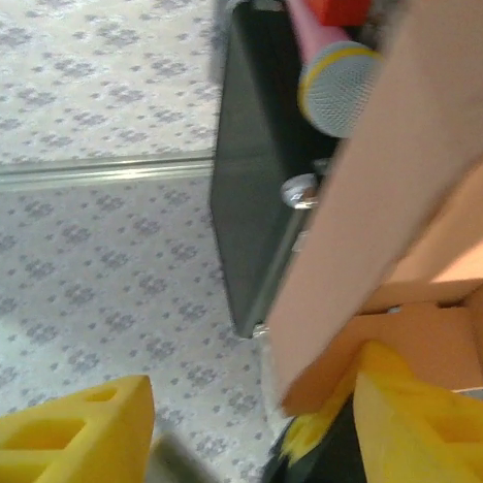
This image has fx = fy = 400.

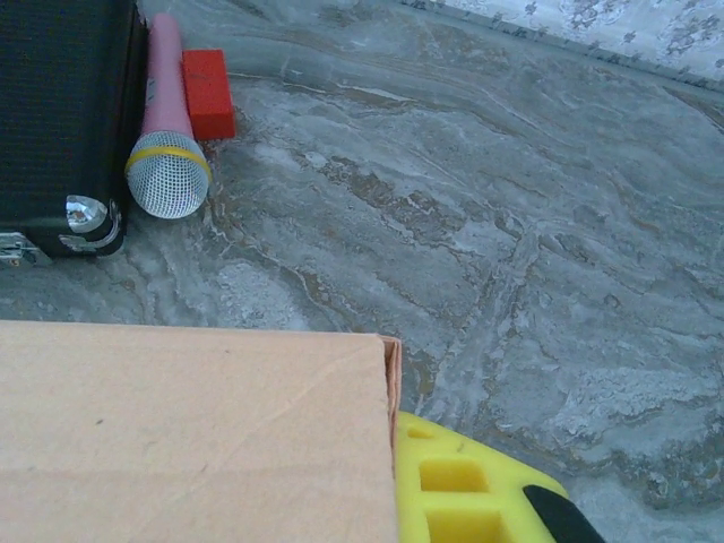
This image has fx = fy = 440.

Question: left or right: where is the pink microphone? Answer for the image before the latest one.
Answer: Right

